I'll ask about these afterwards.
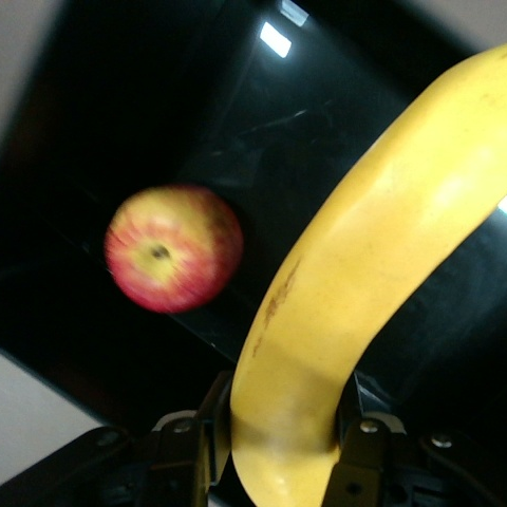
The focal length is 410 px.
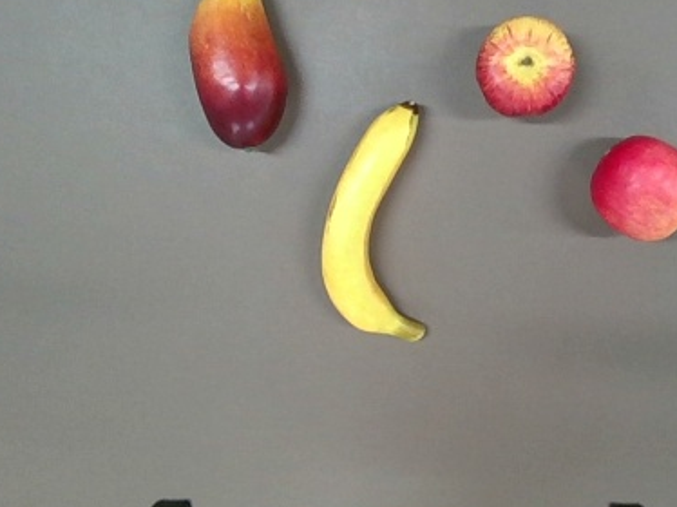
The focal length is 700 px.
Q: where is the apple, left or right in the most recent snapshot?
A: right
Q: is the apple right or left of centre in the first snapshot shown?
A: left
